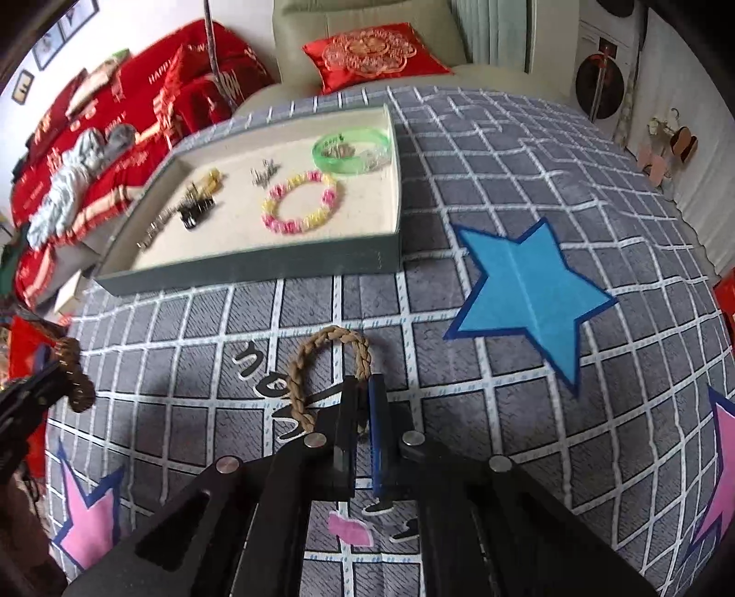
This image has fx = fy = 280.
If I'm looking through this camera, how far away is the spot at pixel (275, 409)?
A: 7.4 cm
B: 14.2 cm
Answer: B
From this vantage point, how far off is the spot at pixel (418, 433)?
A: 5.2 cm
B: 7.9 cm
C: 3.4 cm
D: 12.1 cm
Answer: B
Does the spot at pixel (123, 400) lie farther from the camera than the spot at pixel (426, 98)?
A: No
B: Yes
Answer: A
Which of the spot at pixel (283, 405) and the spot at pixel (170, 283) is at the front, depth-wise?
A: the spot at pixel (170, 283)
B: the spot at pixel (283, 405)
Answer: B
How far does the spot at pixel (426, 98) sit from the spot at pixel (418, 433)?
A: 76.8 cm
B: 42.0 cm
C: 140.3 cm
D: 23.0 cm
Answer: B
Find the real distance, not the image one, between the spot at pixel (170, 283) and the spot at pixel (283, 405).
A: 9.9 cm
B: 13.9 cm
Answer: B
I'd like the distance from the camera to the spot at pixel (385, 348).
A: 7.4 cm
B: 15.1 cm
Answer: B
